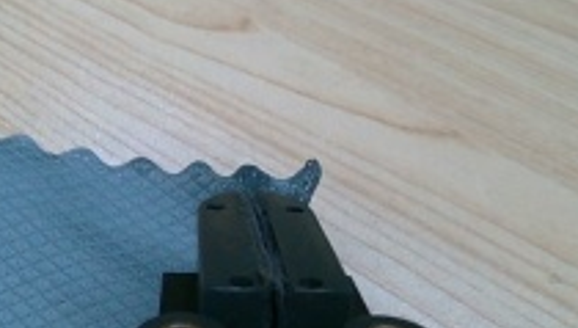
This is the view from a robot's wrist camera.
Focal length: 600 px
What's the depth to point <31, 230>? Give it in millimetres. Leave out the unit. 118
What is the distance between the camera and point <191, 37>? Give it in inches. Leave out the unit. 6.8
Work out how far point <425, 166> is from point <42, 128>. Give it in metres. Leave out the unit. 0.098
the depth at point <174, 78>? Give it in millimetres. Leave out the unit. 162
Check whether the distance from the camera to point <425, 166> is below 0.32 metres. yes
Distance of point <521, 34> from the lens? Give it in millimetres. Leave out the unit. 192
